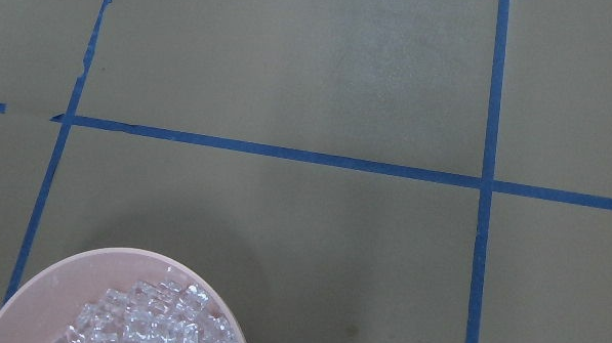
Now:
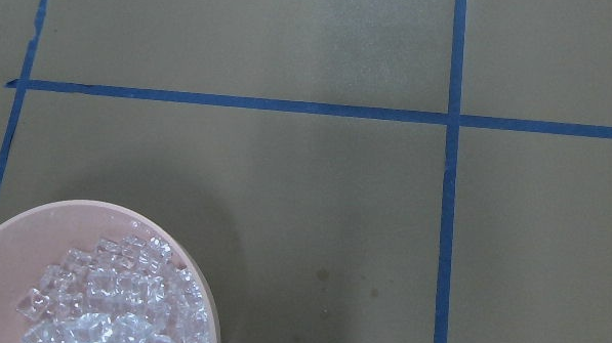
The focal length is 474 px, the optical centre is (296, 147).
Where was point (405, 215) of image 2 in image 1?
[435, 276]
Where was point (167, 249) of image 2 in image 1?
[204, 297]
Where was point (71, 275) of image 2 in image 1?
[108, 317]
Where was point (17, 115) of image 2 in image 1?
[61, 149]
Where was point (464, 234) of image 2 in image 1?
[494, 300]
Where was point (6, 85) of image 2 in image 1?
[52, 119]
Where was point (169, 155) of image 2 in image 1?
[207, 199]
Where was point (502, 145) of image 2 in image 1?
[534, 214]
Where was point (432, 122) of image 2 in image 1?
[465, 185]
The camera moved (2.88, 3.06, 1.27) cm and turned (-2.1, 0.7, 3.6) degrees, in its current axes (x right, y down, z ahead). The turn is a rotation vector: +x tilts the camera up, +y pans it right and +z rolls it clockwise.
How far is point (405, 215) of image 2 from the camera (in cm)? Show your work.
In image 1: (435, 276)
Lens distortion: small
With the camera's turn undone = (435, 276) rotated by (2.1, -0.7, -3.6) degrees = (435, 248)
Parallax in y = 248 - 215 = 33 px
Pixels from centre = 248 - 147 = 101 px
Depth = (focal length × move down - pixels from centre × move ahead) / parallax = (474 × 3.06 - 101 × 1.27) / 33 = (1450.44 - 128.27) / 33 = 1322.17 / 33 = 40.1 cm
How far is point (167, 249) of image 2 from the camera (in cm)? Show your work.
In image 1: (204, 297)
Lens distortion: small
With the camera's turn undone = (204, 297) rotated by (2.1, -0.7, -3.6) degrees = (208, 284)
Parallax in x = 208 - 167 = 41 px
Pixels from centre = 208 - 296 = -88 px
Depth = (focal length × move right - pixels from centre × move ahead) / parallax = (474 × 2.88 - (-88) × 1.27) / 41 = (1365.12 - (-111.76)) / 41 = 1476.88 / 41 = 36.0 cm
